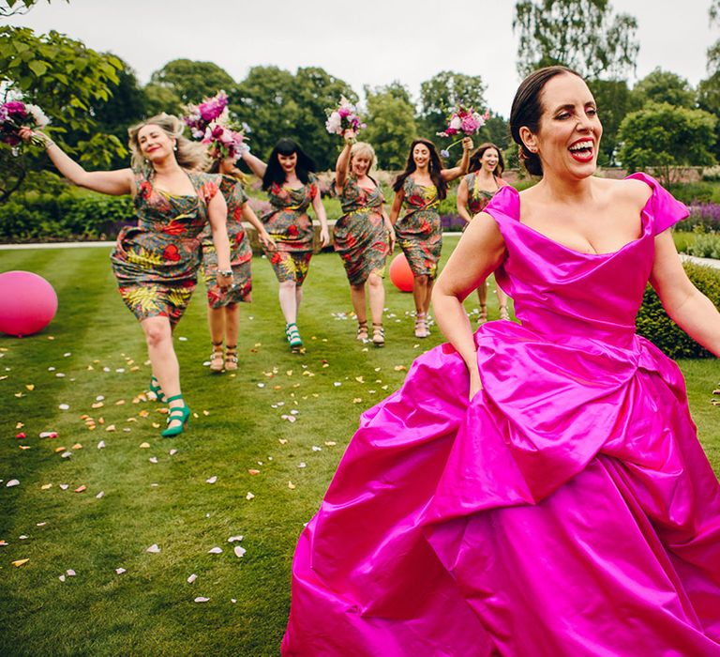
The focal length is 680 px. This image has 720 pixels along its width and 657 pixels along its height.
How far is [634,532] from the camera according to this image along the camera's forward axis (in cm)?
184

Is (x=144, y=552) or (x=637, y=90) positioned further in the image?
(x=637, y=90)

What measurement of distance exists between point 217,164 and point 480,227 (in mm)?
5743

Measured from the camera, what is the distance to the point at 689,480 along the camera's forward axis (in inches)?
80.9

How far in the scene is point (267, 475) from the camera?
14.8 feet

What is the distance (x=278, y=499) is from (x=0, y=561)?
152 centimetres

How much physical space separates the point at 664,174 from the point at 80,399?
2740 centimetres

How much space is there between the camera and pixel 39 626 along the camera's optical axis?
3.00m

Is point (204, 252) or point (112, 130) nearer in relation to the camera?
point (204, 252)

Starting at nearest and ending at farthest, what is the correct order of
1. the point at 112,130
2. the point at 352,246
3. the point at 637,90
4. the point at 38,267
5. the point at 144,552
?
the point at 144,552 → the point at 352,246 → the point at 38,267 → the point at 112,130 → the point at 637,90

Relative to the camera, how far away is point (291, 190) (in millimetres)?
7844

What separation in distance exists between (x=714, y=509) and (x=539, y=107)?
4.62ft

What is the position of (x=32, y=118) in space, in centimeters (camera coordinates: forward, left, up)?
(521, 252, 161)

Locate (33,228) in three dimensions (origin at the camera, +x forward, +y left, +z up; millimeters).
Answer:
(22516, 10865, 3320)

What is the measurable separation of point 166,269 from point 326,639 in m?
3.64

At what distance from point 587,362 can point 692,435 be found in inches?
17.9

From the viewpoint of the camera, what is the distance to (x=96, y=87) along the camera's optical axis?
634 cm

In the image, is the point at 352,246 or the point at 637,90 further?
the point at 637,90

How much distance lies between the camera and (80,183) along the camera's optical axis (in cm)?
500

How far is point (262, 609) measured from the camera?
3.06 meters

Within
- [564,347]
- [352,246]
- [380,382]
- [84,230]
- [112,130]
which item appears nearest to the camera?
[564,347]

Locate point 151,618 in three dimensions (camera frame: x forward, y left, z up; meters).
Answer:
(3.03, 0.93, -1.30)

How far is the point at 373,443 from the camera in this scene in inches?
94.7
